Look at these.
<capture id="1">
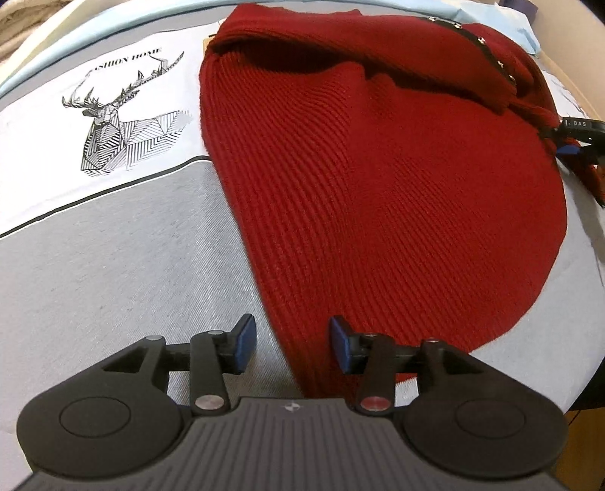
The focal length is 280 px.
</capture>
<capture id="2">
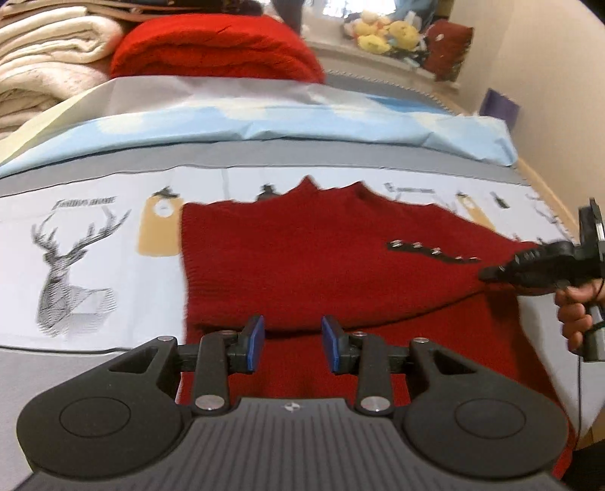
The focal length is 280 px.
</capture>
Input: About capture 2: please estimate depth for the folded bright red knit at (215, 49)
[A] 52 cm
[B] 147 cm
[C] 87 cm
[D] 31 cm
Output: [A]
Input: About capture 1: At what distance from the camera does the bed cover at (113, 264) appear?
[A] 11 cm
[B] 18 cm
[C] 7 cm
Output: [B]
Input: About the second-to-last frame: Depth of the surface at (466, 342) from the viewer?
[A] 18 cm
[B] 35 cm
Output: [A]
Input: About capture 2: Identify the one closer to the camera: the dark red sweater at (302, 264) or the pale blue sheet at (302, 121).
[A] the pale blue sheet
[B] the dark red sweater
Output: [B]
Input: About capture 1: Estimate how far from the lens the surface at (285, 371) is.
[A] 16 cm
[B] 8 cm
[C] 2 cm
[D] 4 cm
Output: [A]
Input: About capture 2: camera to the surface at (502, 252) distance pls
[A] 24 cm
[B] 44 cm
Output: [B]
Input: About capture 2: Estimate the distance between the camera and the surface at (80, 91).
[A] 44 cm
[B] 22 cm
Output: [A]
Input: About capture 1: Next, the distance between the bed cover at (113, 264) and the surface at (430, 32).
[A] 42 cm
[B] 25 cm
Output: [A]
